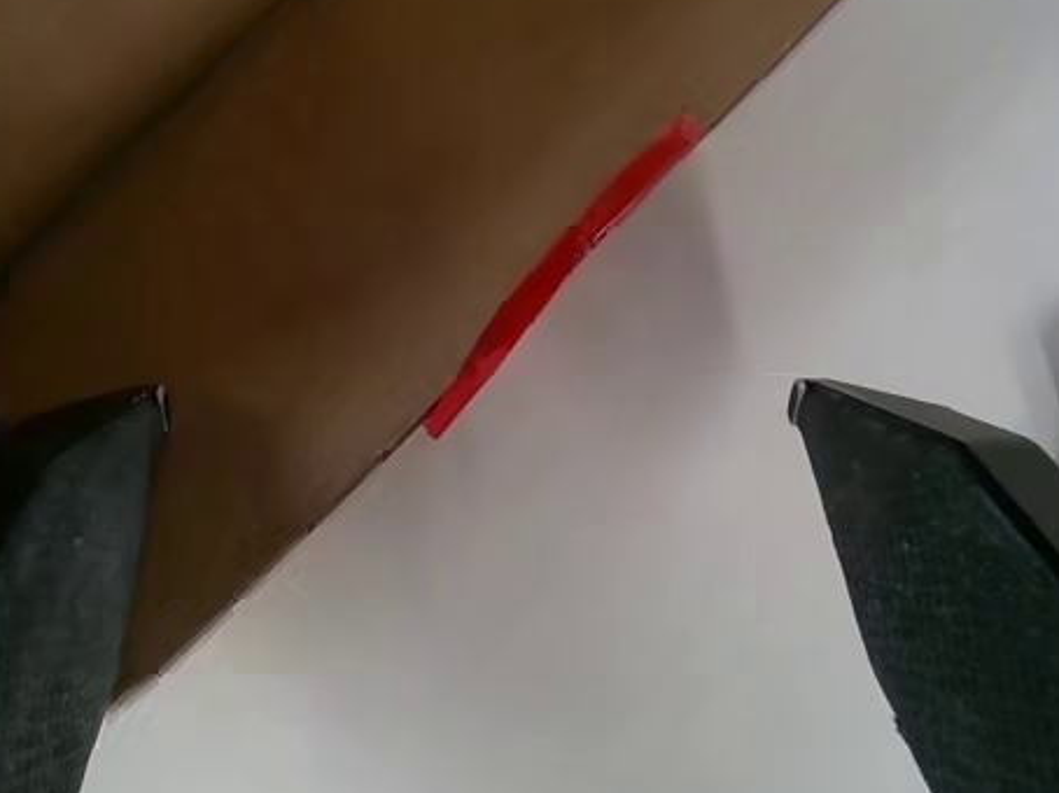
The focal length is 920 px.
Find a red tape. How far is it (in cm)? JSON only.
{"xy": [656, 162], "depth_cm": 11.1}
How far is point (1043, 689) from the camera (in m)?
0.063
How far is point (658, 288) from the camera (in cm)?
12.3
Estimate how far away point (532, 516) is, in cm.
11.6
